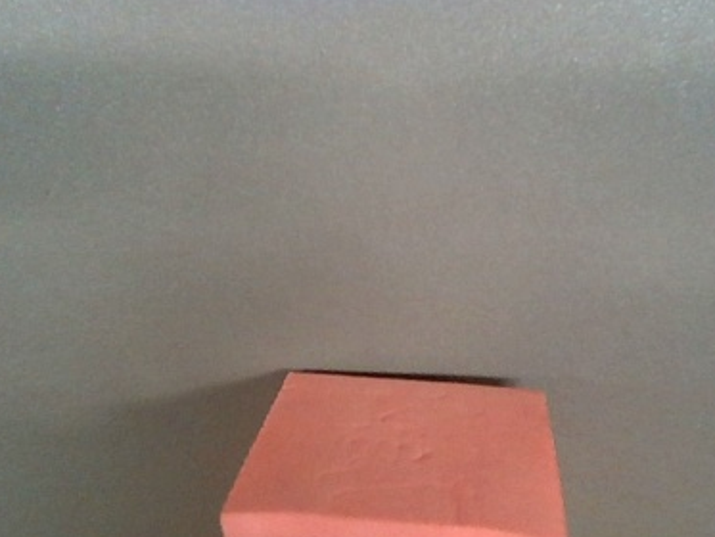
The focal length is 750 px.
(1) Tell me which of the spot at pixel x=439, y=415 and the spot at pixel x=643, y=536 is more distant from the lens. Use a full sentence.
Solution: In this photo, of the spot at pixel x=439, y=415 and the spot at pixel x=643, y=536, the more distant one is the spot at pixel x=643, y=536.
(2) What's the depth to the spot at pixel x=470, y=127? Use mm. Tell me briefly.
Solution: The spot at pixel x=470, y=127 sits 167 mm from the camera.
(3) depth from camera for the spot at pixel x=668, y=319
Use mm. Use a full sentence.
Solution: From where the picture was taken, the spot at pixel x=668, y=319 is about 179 mm away.
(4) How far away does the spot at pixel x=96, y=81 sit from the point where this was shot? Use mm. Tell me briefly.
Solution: The depth of the spot at pixel x=96, y=81 is 167 mm.
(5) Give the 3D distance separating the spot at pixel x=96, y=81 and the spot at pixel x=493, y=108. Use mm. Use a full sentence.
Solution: The Euclidean distance from the spot at pixel x=96, y=81 to the spot at pixel x=493, y=108 measures 85 mm.
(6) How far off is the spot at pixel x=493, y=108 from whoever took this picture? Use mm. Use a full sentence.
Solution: Seen from the camera, the spot at pixel x=493, y=108 lies at a depth of 166 mm.
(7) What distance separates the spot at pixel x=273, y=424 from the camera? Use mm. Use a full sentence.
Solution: Relative to the camera, the spot at pixel x=273, y=424 sits at a depth of 155 mm.
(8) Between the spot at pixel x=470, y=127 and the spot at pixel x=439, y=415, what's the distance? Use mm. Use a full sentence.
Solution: Going straight from the spot at pixel x=470, y=127 to the spot at pixel x=439, y=415 covers 64 mm.
